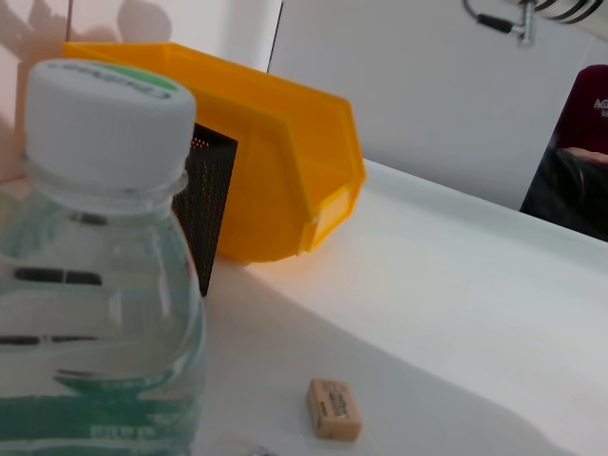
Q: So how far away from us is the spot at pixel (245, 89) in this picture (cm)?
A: about 51 cm
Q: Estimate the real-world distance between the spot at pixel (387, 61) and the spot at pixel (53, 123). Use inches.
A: about 29 in
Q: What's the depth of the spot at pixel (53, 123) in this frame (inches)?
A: about 4 in
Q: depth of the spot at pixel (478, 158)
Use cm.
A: about 80 cm
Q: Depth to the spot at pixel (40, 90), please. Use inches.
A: about 4 in
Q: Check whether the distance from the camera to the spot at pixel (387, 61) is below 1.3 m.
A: yep
